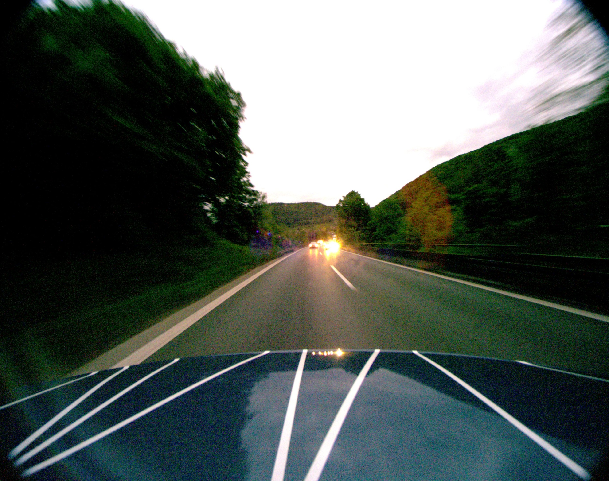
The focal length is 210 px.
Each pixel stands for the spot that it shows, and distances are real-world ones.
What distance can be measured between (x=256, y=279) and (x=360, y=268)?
19.2 feet

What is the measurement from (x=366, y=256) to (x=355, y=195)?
2011 inches

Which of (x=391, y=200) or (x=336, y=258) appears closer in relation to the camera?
(x=336, y=258)

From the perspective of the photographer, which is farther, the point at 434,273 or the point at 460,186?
the point at 460,186

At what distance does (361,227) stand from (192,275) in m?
60.6

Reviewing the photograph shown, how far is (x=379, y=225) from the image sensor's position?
4917 cm

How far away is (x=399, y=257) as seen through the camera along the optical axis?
43.6 feet

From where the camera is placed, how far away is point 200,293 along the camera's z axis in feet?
21.6

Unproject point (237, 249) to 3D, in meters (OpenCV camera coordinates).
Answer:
(-6.25, 0.57, 19.72)

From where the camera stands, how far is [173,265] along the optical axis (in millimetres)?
10951

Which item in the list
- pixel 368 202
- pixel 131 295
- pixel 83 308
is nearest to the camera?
pixel 83 308

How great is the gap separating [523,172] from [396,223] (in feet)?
68.0

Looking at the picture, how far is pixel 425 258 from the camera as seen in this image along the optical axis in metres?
10.3

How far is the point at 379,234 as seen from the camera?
5713cm

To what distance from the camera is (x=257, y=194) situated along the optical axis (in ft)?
125

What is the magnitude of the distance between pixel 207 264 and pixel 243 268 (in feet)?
6.15

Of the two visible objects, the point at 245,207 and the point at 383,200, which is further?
the point at 383,200

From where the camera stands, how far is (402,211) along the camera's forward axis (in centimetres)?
4715

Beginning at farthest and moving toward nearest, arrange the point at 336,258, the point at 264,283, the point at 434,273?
the point at 336,258
the point at 434,273
the point at 264,283

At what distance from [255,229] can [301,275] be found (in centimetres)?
3132

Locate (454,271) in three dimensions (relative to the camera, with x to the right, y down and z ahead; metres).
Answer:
(5.66, 1.09, 8.16)

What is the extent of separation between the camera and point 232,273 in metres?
10.2

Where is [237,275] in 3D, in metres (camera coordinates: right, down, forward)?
(-3.14, 1.48, 9.85)
